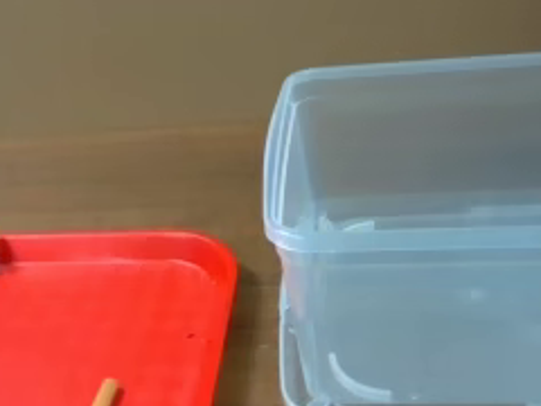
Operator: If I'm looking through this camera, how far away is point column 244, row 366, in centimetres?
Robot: It's roughly 37.2 centimetres from the lens.
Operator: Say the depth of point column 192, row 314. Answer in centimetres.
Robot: About 40.7 centimetres from the camera.
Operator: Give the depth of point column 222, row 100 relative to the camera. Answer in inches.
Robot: That's 24.3 inches.
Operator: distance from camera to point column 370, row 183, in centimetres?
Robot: Close to 46.5 centimetres.
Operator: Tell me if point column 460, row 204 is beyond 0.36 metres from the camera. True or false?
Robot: True.
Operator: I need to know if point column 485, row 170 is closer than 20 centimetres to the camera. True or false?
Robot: False.
